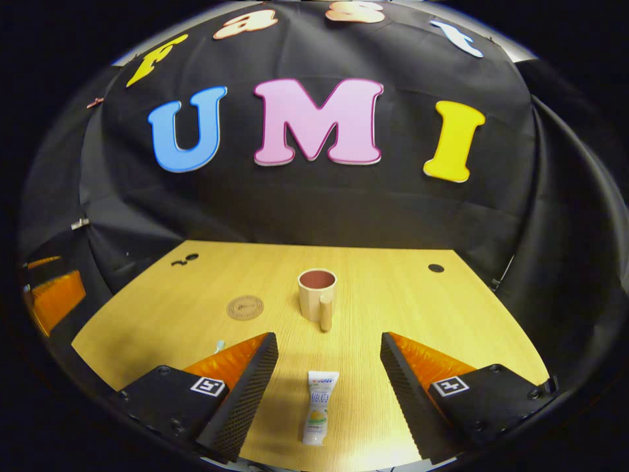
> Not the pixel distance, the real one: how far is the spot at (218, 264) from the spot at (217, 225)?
about 18.1 centimetres
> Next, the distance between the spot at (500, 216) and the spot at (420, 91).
about 57.3 centimetres
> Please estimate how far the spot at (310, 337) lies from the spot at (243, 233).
about 51.6 centimetres
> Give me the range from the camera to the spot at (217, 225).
about 73.2 centimetres
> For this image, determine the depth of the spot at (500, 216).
about 55.6 centimetres
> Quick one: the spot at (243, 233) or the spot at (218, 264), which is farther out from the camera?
the spot at (243, 233)
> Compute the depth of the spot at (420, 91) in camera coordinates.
about 40.5 centimetres
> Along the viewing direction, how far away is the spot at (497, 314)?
about 33.1 centimetres
